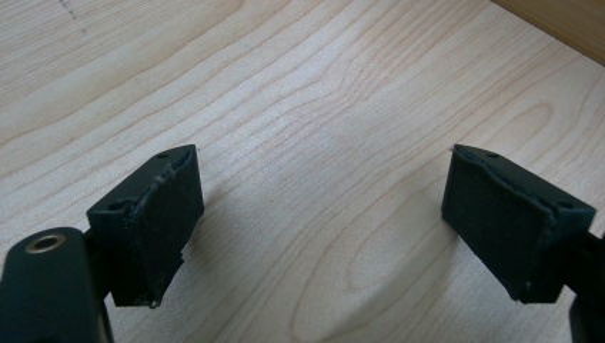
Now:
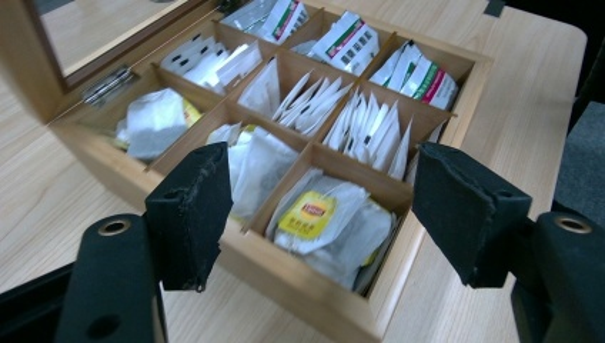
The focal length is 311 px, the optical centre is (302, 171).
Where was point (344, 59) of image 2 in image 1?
out of view
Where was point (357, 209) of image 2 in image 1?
out of view
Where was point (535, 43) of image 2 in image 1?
out of view
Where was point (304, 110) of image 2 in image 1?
out of view
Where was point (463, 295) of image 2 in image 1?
out of view
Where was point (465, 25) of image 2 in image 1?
out of view
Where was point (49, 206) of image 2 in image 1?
out of view
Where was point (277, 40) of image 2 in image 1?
out of view
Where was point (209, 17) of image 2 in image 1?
out of view
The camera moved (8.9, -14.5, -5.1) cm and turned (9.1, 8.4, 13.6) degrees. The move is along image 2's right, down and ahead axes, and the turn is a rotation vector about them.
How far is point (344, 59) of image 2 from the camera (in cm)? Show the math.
Match in image 1: out of view, so can't triangulate
Depth ≈ 24.5 cm
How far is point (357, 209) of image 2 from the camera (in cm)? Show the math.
Match in image 1: out of view, so can't triangulate
Depth ≈ 18.1 cm
